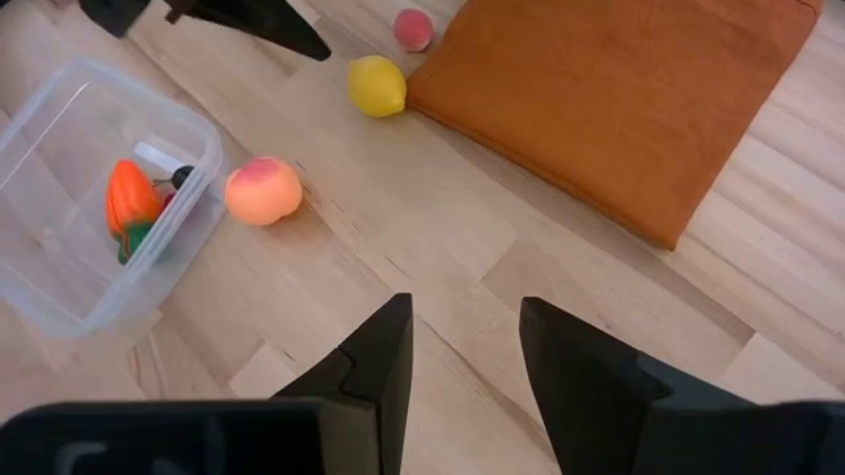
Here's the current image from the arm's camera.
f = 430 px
The breadth of the lemon at (376,85) is about 4 cm.
The breadth of the peach-pink ball at (262,185) is about 5 cm.
The distance from the camera to the peach-pink ball at (262,185) is 30 cm.
The distance from the lemon at (376,85) to the peach-pink ball at (262,185) is 11 cm.
The camera sees the lemon at (376,85) at a depth of 32 cm.
